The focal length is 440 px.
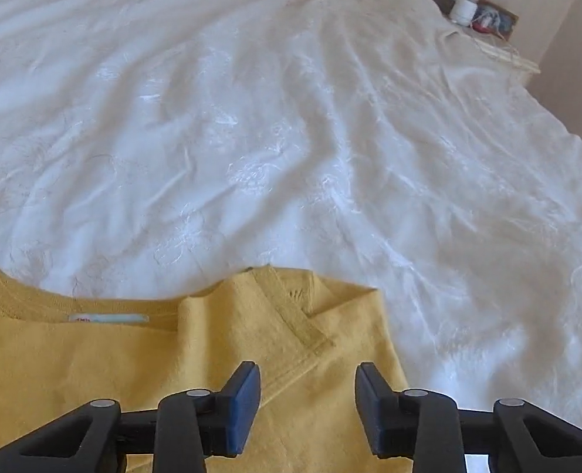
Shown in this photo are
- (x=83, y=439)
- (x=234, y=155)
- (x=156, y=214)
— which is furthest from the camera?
(x=234, y=155)

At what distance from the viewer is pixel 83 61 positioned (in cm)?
47.1

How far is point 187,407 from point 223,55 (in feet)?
1.799

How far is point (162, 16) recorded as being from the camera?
2.024ft

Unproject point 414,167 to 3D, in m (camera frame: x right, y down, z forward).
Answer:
(0.136, -0.078, 0.467)

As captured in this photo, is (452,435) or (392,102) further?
(392,102)

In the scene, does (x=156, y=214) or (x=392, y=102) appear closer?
(x=156, y=214)

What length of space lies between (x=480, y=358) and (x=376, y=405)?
243 millimetres

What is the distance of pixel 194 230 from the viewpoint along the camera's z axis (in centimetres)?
32.5

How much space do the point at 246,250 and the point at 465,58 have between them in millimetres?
775

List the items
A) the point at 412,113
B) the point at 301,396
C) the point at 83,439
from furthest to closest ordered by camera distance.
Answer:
the point at 412,113, the point at 301,396, the point at 83,439

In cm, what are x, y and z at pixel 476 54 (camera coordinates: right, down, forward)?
(42.7, -43.5, 89.7)

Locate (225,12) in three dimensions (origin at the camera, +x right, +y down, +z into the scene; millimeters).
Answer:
(-116, -392, 686)

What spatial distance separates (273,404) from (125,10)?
65.4cm

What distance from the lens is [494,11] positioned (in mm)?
1582

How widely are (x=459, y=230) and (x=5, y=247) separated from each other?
39.5 centimetres

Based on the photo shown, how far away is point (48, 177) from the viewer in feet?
1.054

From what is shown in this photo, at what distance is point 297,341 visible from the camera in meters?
0.273

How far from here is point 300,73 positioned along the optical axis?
0.573 metres

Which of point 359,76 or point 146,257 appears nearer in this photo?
point 146,257

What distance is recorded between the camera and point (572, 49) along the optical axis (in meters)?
1.719

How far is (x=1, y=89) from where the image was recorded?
0.390 m

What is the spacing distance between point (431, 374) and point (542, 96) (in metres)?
2.236
